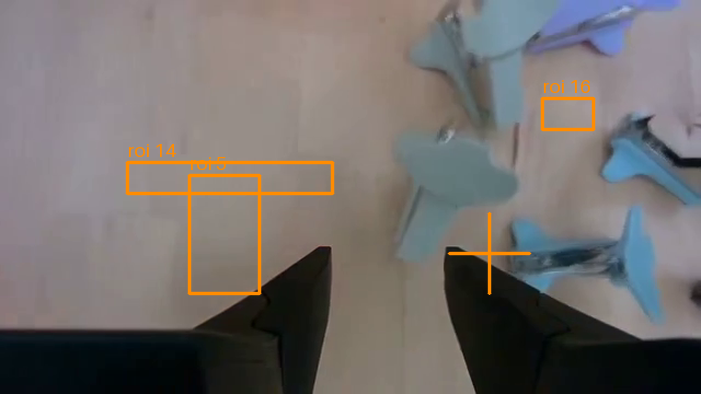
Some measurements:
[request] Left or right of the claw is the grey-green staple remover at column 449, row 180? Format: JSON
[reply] {"value": "right"}
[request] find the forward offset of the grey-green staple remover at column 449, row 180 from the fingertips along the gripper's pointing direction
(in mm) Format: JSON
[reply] {"value_mm": 13}
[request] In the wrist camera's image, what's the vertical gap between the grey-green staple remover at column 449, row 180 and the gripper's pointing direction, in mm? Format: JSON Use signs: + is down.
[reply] {"down_mm": -23}
